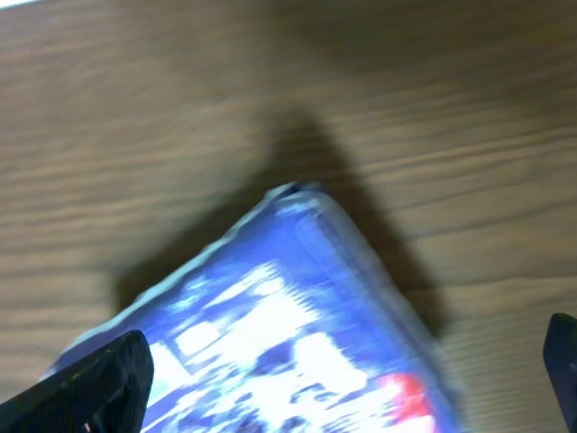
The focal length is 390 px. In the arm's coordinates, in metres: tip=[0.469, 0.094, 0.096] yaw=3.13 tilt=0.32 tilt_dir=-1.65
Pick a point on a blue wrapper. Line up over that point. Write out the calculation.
Blue wrapper: pixel (278, 324)
Where the gripper would land: (334, 288)
Gap right in the picture ≈ -0.023 m
Gap up in the picture ≈ -0.016 m
Picture right, in the arm's axes = (cos(yaw), sin(yaw)) = (cos(3.13), sin(3.13)) = (-1.000, 0.012)
Picture up, in the arm's axes = (-sin(yaw), cos(yaw)) = (-0.012, -1.000)
Move = gap right * picture right + gap up * picture up = -0.023 * (-1.000, 0.012) + (-0.016) * (-0.012, -1.000) = (0.023, 0.016) m
Goal = tip + move = (0.469, 0.094) + (0.023, 0.016) = (0.492, 0.110) m
Length of the move = sqrt(0.023^2 + 0.016^2) = 0.028 m
Lined up already (within 0.02 m)? 0.028 >= 0.02, so no
